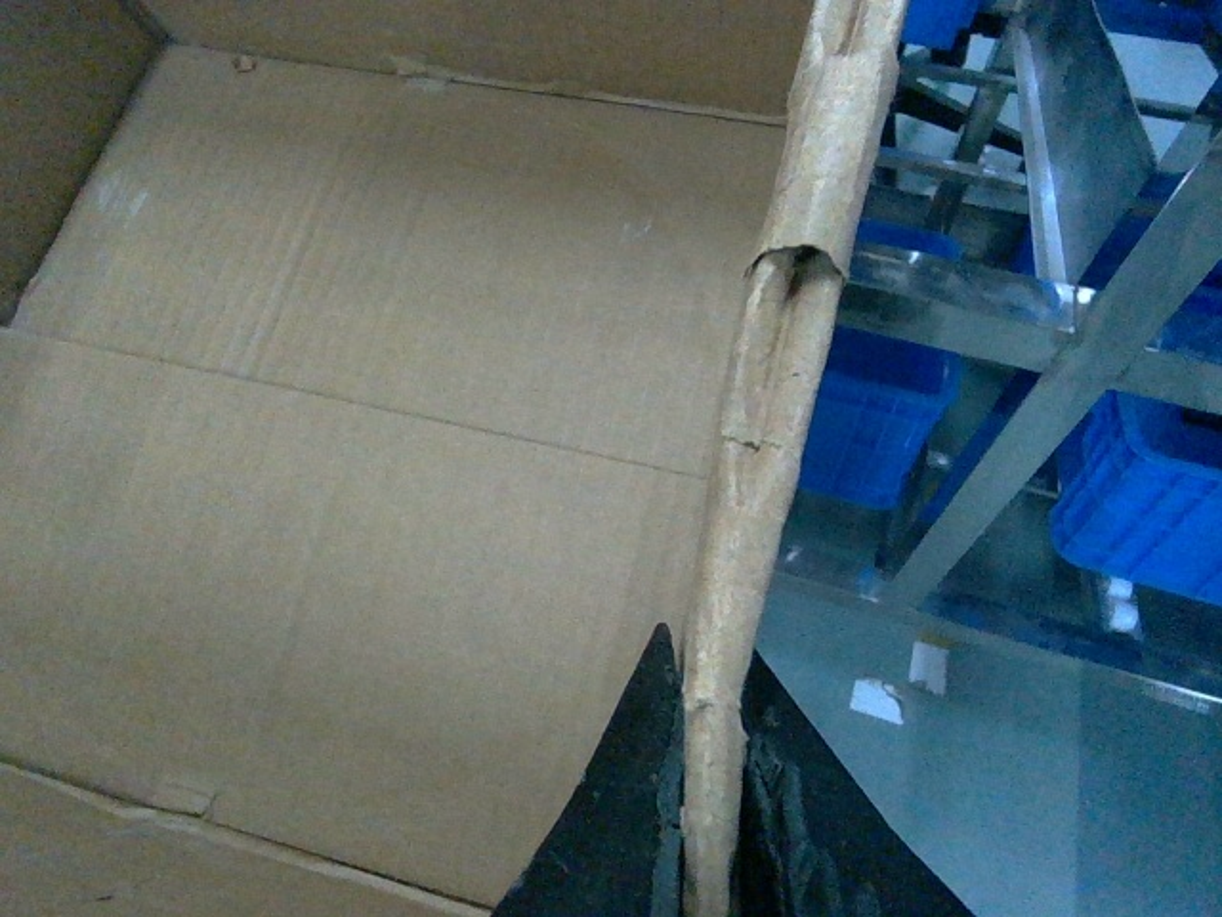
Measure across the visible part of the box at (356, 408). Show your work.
Physical span ~ 29.6 cm
Opposite edges: (268, 843), (423, 80)
Apparent span = sqrt((423 - 268)**2 + (843 - 80)**2) = 779 px
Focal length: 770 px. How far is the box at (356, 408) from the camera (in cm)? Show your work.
Depth = focal length * physical span / apparent span = 770 * 29.6 / 779 = 29.3 cm
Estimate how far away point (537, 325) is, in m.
0.287
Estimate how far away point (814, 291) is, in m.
0.084
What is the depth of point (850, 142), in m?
0.088
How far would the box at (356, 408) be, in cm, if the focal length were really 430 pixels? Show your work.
Depth = focal length * physical span / apparent span = 430 * 29.6 / 779 = 16.3 cm
